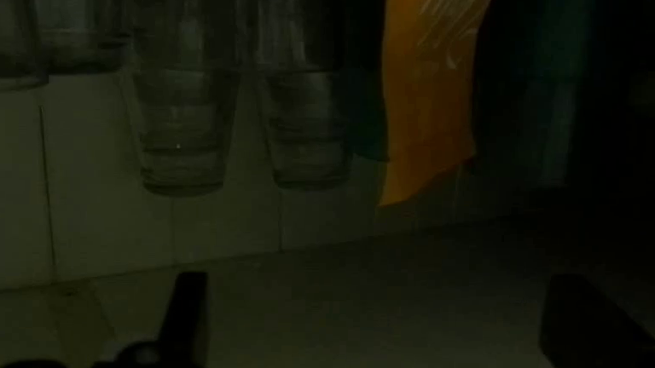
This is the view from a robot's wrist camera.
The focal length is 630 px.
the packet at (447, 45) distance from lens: 31.1 cm.
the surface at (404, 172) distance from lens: 26.4 cm.
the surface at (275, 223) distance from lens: 46.6 cm.
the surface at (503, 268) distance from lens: 46.9 cm.
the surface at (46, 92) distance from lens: 37.1 cm.
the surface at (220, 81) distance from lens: 36.4 cm.
